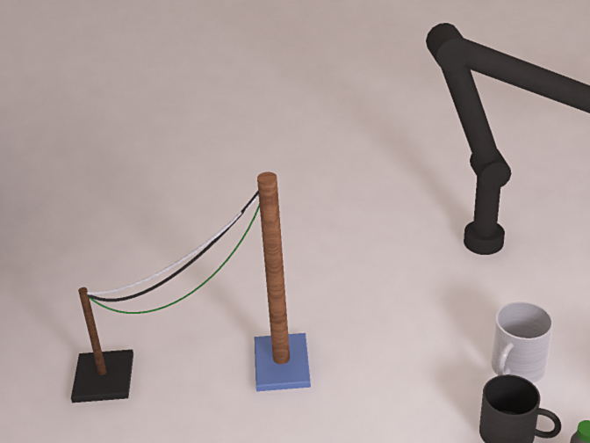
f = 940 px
The mug at x=521, y=350 or the spot at pixel x=513, y=163, farther from camera?
Options: the spot at pixel x=513, y=163 | the mug at x=521, y=350
=> the spot at pixel x=513, y=163
What's the range from the camera to the spot at pixel x=468, y=292?
Options: 1.7 m | 3.3 m
=> 1.7 m
How far is the spot at pixel x=17, y=255 away from the mug at x=521, y=350?
Options: 1.5 m | 2.2 m | 1.0 m
=> 1.0 m
Q: distance between the spot at pixel x=495, y=220 and the spot at pixel x=470, y=84?
Options: 0.1 m | 0.2 m | 0.3 m
=> 0.3 m
What's nearer the camera in this picture, the spot at pixel x=528, y=358 or the spot at pixel x=421, y=272?
Options: the spot at pixel x=421, y=272 | the spot at pixel x=528, y=358
=> the spot at pixel x=528, y=358
What's the z-distance of the spot at pixel x=495, y=220 from the camera?
Options: 3.8 m | 8.1 m | 1.8 m
=> 1.8 m
The spot at pixel x=17, y=255 — depth?
Options: 2.6 m | 1.9 m
=> 1.9 m
Quick check: how far is the spot at pixel x=468, y=292 from the spot at pixel x=421, y=272?
Options: 0.1 m | 0.2 m
=> 0.1 m
